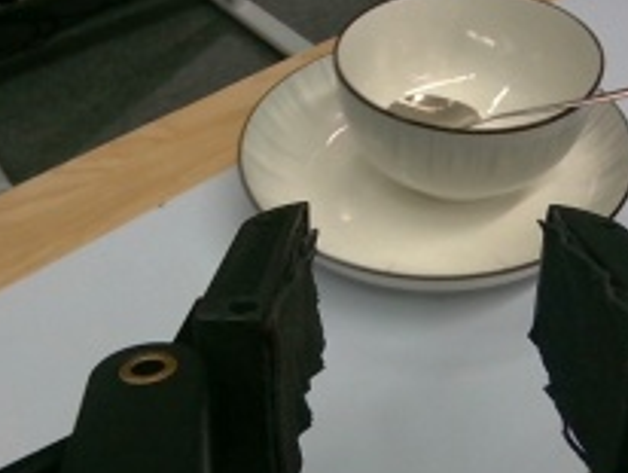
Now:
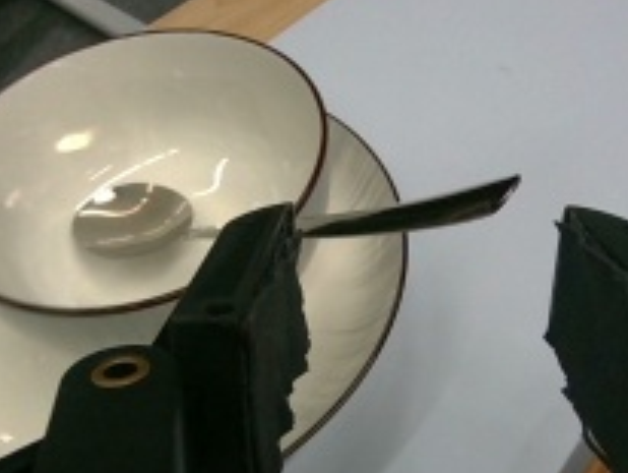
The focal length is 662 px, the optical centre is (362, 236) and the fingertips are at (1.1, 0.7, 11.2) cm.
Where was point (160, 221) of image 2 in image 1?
[456, 121]
